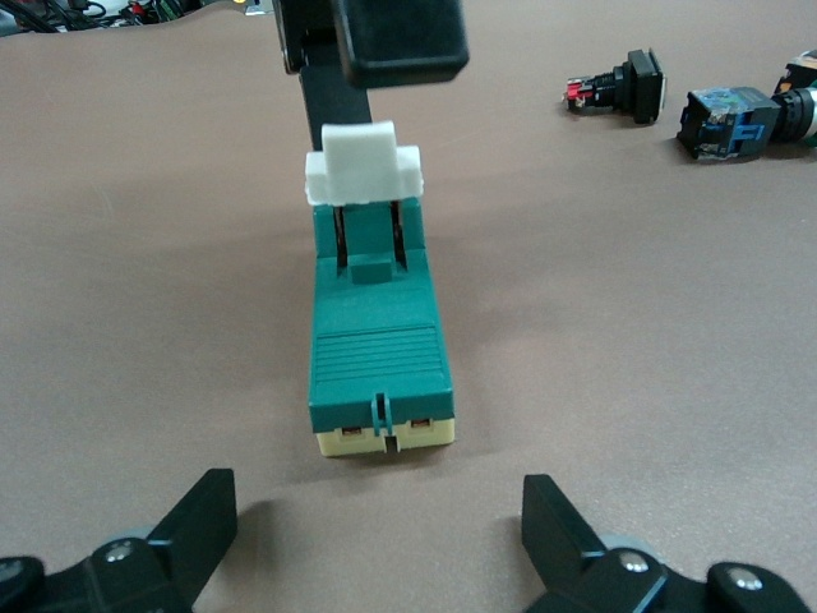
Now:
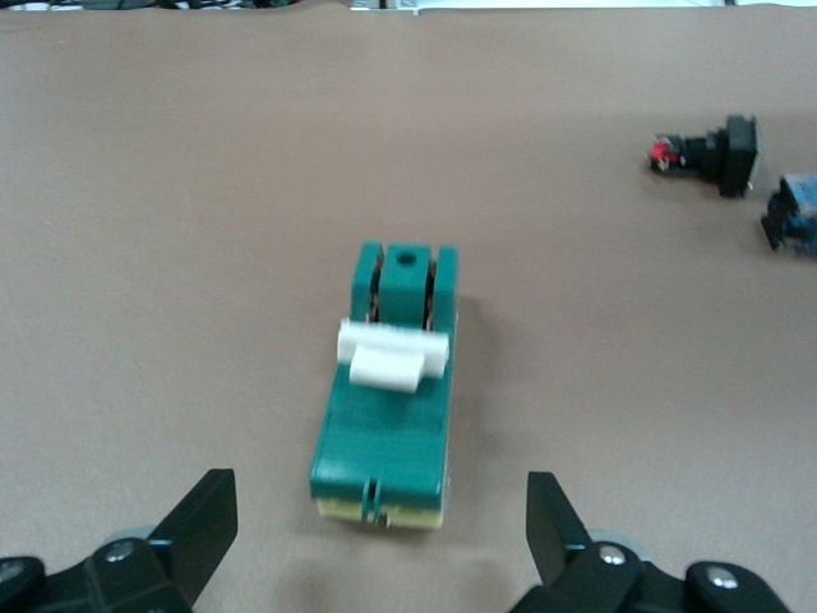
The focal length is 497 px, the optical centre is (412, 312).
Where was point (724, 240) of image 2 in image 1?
[650, 157]
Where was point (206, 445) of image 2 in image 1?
[177, 418]
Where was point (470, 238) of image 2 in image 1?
hidden
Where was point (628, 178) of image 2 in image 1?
[551, 120]
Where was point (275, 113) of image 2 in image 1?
[184, 110]
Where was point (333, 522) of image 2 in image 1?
[339, 461]
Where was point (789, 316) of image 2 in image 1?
[724, 206]
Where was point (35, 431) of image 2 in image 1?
out of view
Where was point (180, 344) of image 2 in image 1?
[125, 329]
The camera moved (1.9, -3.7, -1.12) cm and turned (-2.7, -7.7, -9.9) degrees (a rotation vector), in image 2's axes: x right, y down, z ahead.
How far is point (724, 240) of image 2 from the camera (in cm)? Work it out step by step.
Same point in image 1: (650, 157)
Lens distortion: small
With the camera's turn undone = (650, 157) rotated by (2.7, 7.7, 9.9) degrees = (771, 171)
Disparity in y = 171 - 240 = -69 px
Pixels from centre = 171 - 312 = -141 px
Depth = (focal length · move down - pixels from centre · move ahead) / disparity = (497 · (-3.7) - (-141) · (-1.12)) / (-69) = (-1838.9 - 157.92) / (-69) = -1996.82 / (-69) = 28.9 cm
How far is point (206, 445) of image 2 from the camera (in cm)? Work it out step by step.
Same point in image 1: (177, 418)
Lens distortion: small
With the camera's turn undone = (177, 418) rotated by (2.7, 7.7, 9.9) degrees = (244, 355)
Disparity in y = 355 - 445 = -90 px
Pixels from centre = 355 - 312 = 43 px
Depth = (focal length · move down - pixels from centre · move ahead) / disparity = (497 · (-3.7) - 43 · (-1.12)) / (-90) = (-1838.9 - (-48.16)) / (-90) = -1790.74 / (-90) = 19.9 cm
